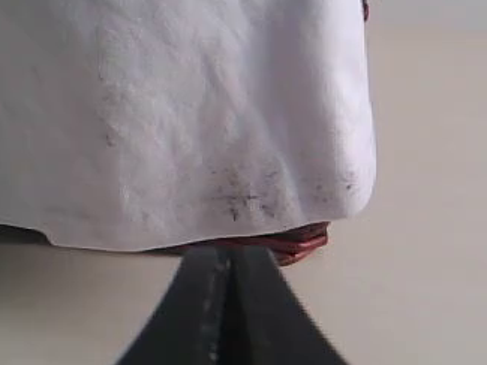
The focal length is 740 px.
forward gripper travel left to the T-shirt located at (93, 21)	15.7 centimeters
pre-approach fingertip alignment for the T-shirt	left 4.5 centimeters, up 0.5 centimeters
